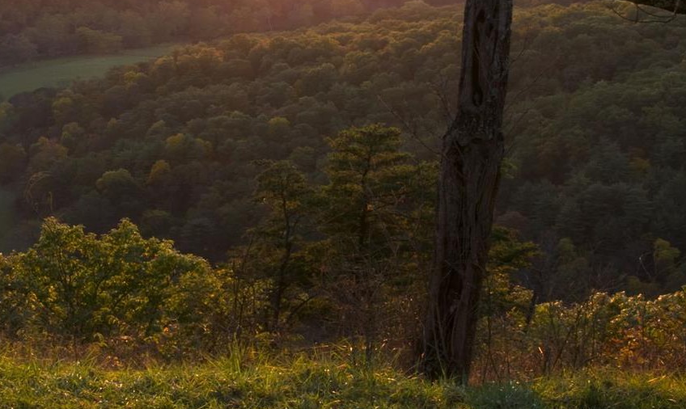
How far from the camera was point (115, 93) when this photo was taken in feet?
244

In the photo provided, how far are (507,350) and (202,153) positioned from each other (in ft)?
158

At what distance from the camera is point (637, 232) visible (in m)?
43.8

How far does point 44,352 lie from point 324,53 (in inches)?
2384

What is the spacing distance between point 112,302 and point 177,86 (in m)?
49.0

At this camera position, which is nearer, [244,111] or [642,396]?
[642,396]

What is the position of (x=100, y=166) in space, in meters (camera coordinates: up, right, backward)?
(2.42, -15.61, -61.16)

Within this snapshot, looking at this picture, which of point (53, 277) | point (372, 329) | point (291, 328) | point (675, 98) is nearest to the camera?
point (372, 329)

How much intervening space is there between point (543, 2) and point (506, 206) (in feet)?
66.3

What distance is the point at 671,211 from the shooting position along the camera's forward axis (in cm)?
4444

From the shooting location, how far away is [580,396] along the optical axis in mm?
6070

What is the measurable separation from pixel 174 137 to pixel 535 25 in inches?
836

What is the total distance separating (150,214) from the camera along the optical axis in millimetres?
50926

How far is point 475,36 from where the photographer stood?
25.6 ft

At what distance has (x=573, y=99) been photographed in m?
52.5

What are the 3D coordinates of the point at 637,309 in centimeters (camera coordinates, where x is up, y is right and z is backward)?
(-202, 559, -1982)

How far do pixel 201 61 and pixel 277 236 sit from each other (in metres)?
49.5

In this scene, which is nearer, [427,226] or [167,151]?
[427,226]

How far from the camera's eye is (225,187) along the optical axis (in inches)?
2057

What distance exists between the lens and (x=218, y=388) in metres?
5.78

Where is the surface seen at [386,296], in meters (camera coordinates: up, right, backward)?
(-1.01, 0.45, -10.83)

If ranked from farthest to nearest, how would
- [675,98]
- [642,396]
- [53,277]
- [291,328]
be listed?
[675,98] > [53,277] > [291,328] > [642,396]

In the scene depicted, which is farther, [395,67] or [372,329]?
[395,67]
